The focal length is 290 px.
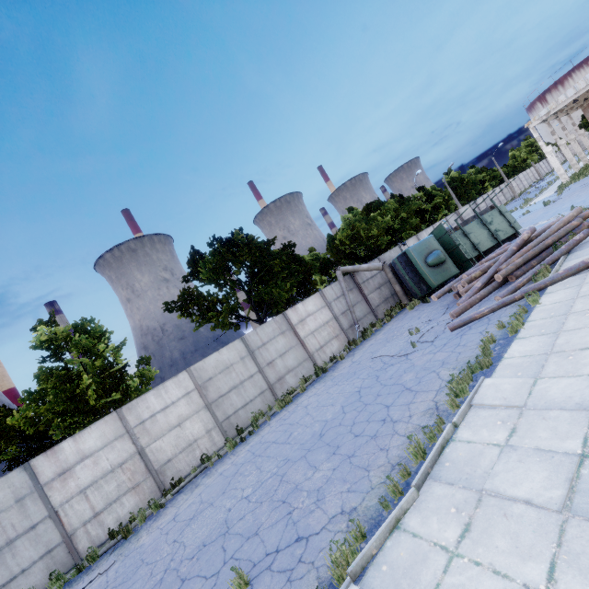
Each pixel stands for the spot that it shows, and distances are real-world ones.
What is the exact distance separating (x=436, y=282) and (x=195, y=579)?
52.9 feet

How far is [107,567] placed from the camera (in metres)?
8.34

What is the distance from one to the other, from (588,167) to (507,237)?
2641cm

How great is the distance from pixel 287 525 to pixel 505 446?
4382 mm

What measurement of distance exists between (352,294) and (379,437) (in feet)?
41.0

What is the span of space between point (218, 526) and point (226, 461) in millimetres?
3854

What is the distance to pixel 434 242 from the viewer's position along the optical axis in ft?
56.5

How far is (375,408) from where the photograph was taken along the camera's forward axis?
8.60 meters

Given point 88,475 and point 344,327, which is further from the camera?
point 344,327

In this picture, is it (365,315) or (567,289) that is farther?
(365,315)

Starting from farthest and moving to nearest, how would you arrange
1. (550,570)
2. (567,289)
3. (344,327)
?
1. (344,327)
2. (567,289)
3. (550,570)

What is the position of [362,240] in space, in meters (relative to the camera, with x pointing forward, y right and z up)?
(24.22, 5.56, 4.43)

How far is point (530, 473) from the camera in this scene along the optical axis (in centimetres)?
420

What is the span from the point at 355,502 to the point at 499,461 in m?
2.61

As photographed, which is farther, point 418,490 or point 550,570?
point 418,490

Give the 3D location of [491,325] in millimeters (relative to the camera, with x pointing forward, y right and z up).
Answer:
(9570, 6415, -1002)

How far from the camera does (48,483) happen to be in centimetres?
993

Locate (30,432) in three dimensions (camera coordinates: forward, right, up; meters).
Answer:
(12.03, -10.77, -5.62)

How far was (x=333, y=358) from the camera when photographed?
15852 millimetres

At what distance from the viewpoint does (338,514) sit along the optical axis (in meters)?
5.51

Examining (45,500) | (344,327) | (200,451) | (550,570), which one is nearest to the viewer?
(550,570)

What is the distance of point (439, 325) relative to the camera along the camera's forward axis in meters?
12.1

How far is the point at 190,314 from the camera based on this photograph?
17594 mm
